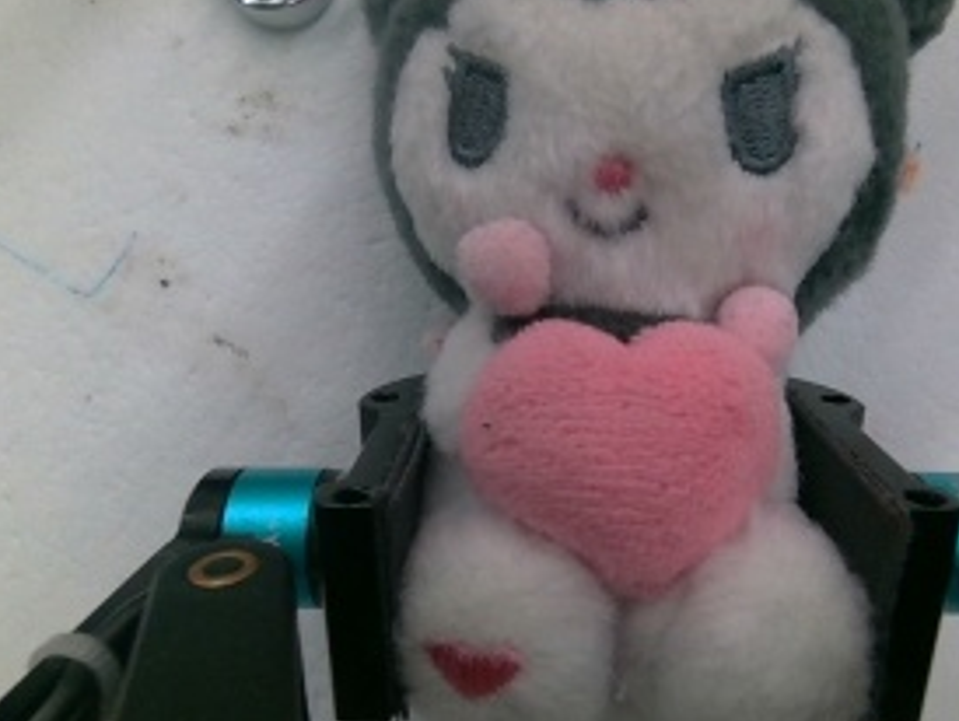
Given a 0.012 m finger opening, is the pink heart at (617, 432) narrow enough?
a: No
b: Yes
a: No
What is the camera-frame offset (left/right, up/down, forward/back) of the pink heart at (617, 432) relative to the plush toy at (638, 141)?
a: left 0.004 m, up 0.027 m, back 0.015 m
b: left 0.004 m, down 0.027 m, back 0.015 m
b: left 0.004 m, down 0.027 m, back 0.015 m
